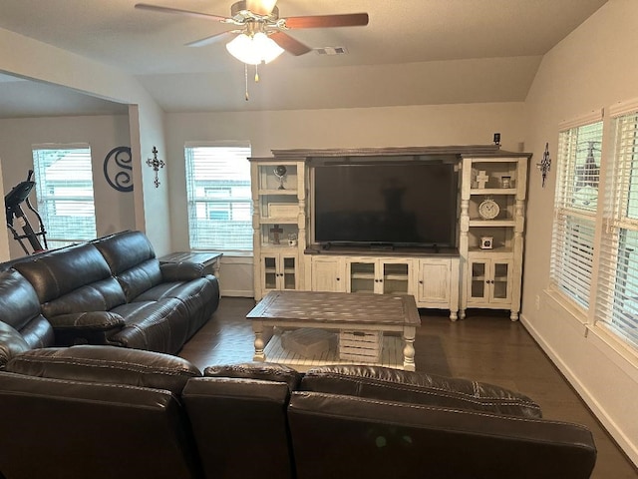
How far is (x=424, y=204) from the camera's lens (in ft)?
16.4

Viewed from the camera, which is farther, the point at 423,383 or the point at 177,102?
the point at 177,102

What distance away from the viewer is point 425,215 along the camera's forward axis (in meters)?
5.01

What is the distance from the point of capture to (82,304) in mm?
3412

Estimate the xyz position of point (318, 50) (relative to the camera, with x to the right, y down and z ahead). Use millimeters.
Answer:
(-4, -1695, 4039)

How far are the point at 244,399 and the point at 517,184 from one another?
4.14 meters

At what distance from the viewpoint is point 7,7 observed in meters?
2.99

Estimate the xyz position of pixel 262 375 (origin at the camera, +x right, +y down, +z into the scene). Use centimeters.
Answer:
(-19, 47, 155)

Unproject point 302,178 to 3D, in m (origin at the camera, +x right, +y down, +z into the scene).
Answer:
(-0.19, -0.70, 5.11)

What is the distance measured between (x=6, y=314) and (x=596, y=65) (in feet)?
13.5

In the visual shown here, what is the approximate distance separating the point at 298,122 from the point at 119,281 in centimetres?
274

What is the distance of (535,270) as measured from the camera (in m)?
4.38

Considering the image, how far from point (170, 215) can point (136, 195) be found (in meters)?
0.74

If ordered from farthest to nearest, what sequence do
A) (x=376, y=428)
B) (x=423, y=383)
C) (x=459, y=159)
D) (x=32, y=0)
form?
1. (x=459, y=159)
2. (x=32, y=0)
3. (x=423, y=383)
4. (x=376, y=428)

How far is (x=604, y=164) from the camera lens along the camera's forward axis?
292cm

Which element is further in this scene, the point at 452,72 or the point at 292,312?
the point at 452,72

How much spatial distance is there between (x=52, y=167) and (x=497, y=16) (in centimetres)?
577

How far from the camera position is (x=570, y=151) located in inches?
143

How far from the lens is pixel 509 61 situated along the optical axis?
4324 millimetres

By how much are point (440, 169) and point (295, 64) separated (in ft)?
6.18

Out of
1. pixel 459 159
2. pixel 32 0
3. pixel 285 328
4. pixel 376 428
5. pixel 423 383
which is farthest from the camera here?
pixel 459 159

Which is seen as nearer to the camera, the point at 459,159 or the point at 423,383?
the point at 423,383

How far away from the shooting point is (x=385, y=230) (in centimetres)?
512
